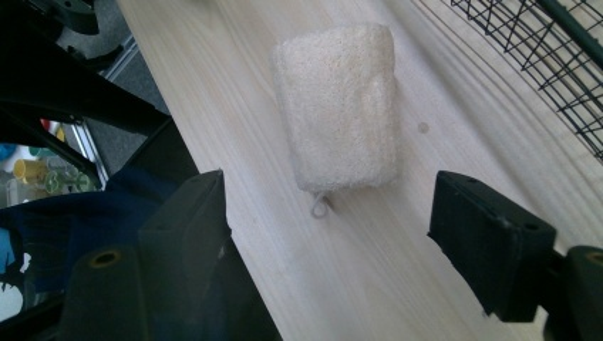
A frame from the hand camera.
Hey, how wide's the loofah sponge near 333,63? Answer in cm. Roughly is fine. Tell me briefly. Answer: The true width of the loofah sponge near 333,63 is 5 cm.
